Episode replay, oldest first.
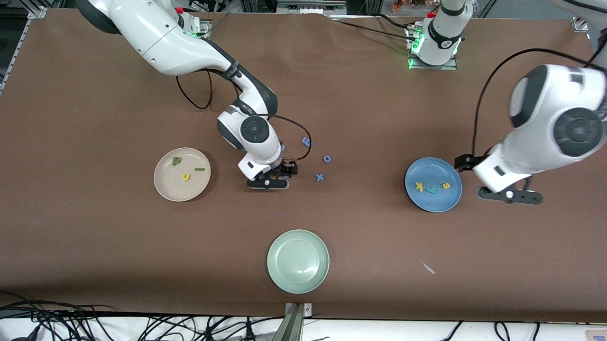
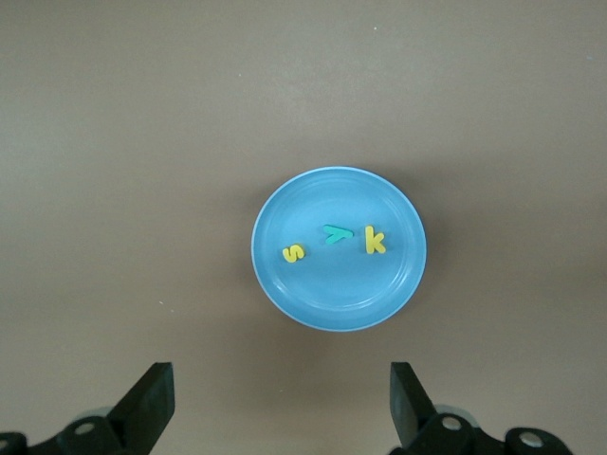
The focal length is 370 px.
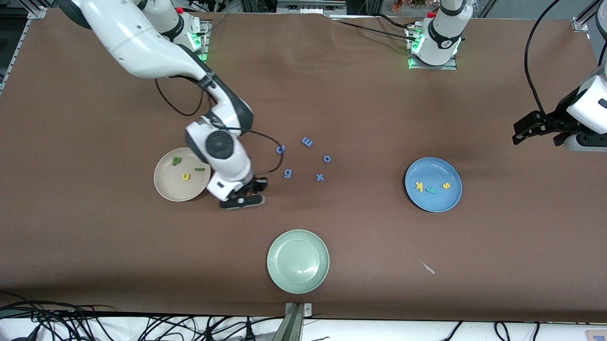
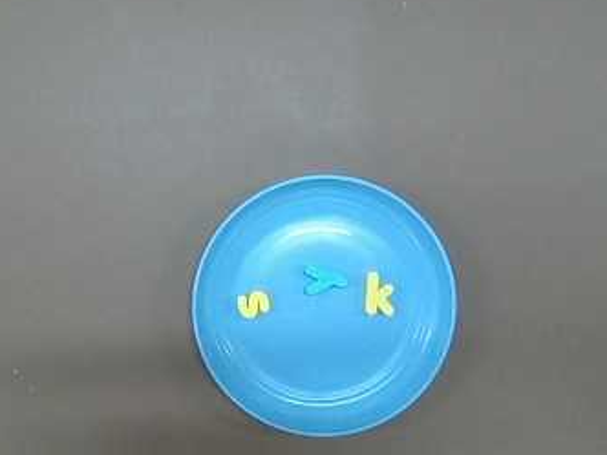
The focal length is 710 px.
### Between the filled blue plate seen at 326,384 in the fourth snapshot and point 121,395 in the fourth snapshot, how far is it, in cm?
16.1 cm.

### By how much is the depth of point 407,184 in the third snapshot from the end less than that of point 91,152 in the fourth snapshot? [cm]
12.4 cm.

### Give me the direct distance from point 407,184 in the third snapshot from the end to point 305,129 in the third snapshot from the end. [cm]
12.8 cm.

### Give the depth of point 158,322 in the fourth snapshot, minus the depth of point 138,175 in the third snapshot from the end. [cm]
10.6 cm.

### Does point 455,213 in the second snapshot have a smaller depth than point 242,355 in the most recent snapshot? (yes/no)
Yes.

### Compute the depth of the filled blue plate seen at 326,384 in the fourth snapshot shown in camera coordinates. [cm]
55.2 cm.

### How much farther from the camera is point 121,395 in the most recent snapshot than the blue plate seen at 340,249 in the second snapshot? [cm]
11.1 cm.

